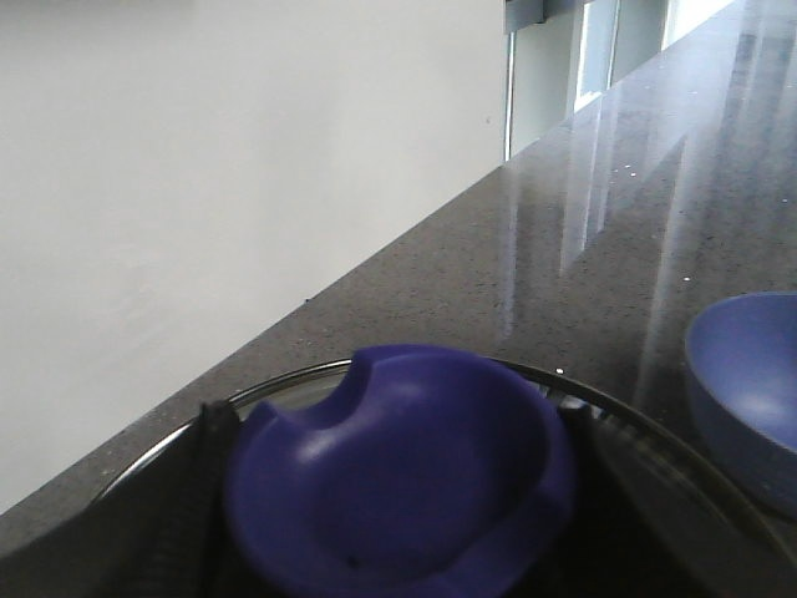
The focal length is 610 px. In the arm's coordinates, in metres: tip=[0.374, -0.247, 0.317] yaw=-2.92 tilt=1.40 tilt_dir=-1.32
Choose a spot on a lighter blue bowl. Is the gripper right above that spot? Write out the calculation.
Lighter blue bowl: pixel (742, 339)
Spot straight below the gripper: (397, 448)
Gap right in the image ≈ 0.192 m
Gap up in the image ≈ 0.210 m
Image right, in the arm's axes = (cos(yaw), sin(yaw)) = (cos(-2.92), sin(-2.92)) = (-0.976, -0.220)
Image up, in the arm's axes = (-sin(yaw), cos(yaw)) = (0.220, -0.976)
Move = gap right · image right + gap up · image up = 0.192 · (-0.976, -0.220) + 0.210 · (0.220, -0.976) = (-0.141, -0.247) m
Target = tip + move = (0.374, -0.247) + (-0.141, -0.247) = (0.233, -0.494) m
Distance to move = √((-0.141)² + (-0.247)²) = 0.284 m
Lined up (within 0.02 m)? 0.284 ≥ 0.02, so no
